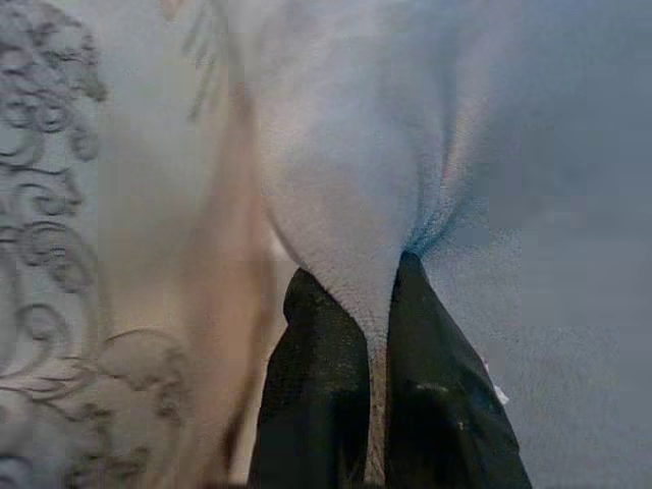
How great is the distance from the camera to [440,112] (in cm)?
9.9

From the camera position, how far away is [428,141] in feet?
0.314

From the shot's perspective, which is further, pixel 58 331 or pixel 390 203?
pixel 58 331

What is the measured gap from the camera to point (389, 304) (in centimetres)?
7.3

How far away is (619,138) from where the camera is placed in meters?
0.104

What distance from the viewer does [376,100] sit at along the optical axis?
0.096 metres

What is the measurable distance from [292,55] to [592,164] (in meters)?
0.082

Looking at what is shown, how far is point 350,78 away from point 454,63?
0.087ft

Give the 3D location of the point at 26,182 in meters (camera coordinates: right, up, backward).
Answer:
(-0.078, 0.017, -0.108)

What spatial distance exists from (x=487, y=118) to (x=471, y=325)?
51mm

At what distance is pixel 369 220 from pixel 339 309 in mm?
16

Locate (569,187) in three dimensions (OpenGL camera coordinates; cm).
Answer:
(5.9, 1.5, -10.3)

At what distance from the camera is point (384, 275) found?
7.7 cm

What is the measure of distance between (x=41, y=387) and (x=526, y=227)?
120 millimetres

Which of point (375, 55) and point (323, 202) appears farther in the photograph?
point (375, 55)

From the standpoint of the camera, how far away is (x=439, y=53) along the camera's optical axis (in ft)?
0.338

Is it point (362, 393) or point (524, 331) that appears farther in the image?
point (524, 331)

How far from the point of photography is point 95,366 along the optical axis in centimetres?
10.5

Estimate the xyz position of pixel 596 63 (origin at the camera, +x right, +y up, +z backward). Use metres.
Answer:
(0.067, 0.046, -0.104)

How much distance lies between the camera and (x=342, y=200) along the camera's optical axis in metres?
0.074

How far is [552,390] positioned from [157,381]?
96 mm
